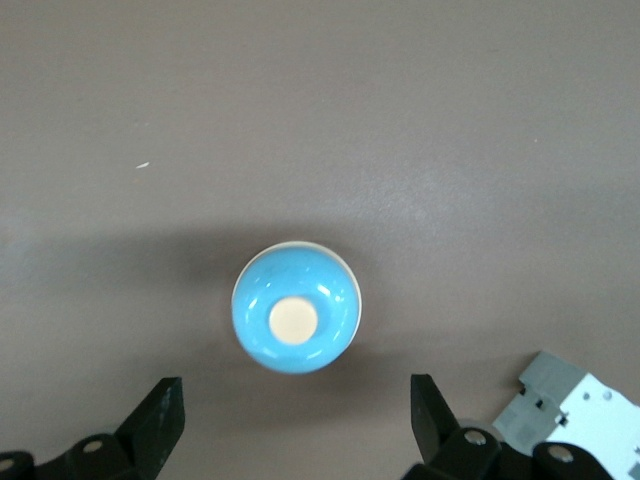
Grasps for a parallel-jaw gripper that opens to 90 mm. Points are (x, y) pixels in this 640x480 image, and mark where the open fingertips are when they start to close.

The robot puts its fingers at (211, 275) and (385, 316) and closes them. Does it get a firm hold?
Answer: Yes

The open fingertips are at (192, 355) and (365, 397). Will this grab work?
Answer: No

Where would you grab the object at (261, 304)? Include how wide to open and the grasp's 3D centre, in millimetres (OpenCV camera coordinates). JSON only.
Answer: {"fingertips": [[215, 285], [377, 324]], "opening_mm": 82, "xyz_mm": [-13, 31, 190]}

